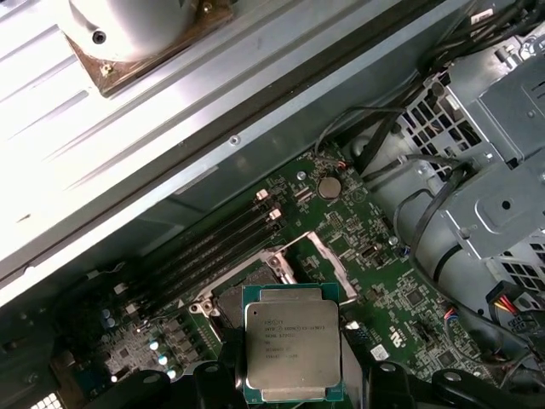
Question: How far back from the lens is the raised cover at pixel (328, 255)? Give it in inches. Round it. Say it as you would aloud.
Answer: twelve inches

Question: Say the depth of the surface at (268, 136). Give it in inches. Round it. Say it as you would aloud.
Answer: eight inches

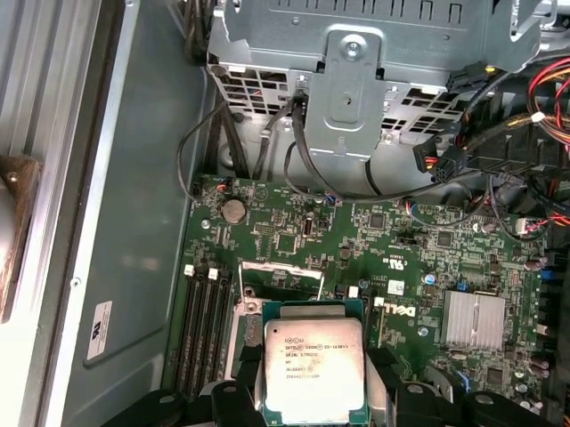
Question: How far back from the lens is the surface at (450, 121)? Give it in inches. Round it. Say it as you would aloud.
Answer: eleven inches

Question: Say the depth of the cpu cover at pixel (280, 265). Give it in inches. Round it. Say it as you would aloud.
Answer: twelve inches

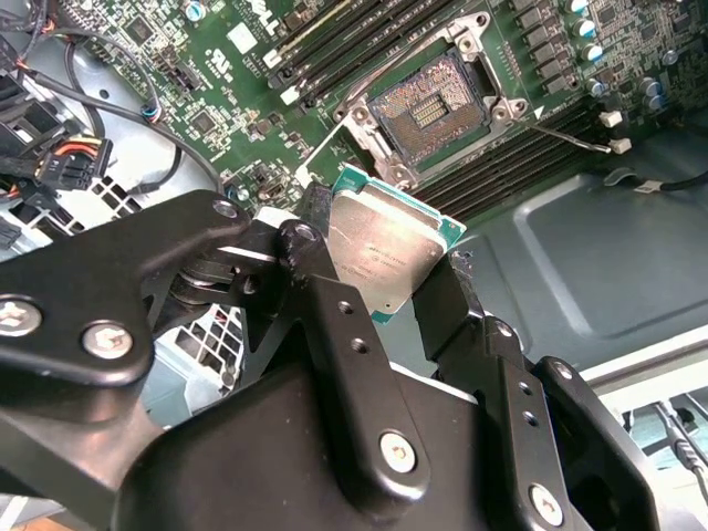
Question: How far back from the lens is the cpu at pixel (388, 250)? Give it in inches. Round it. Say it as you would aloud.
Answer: six inches

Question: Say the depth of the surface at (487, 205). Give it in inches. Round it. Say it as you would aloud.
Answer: twelve inches

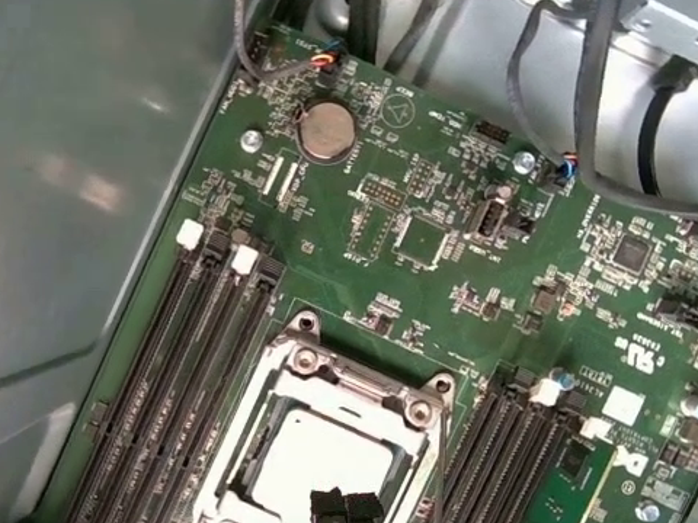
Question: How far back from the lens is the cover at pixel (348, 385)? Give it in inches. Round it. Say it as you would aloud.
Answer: eight inches

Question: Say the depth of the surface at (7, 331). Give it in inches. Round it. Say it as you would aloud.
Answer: five inches

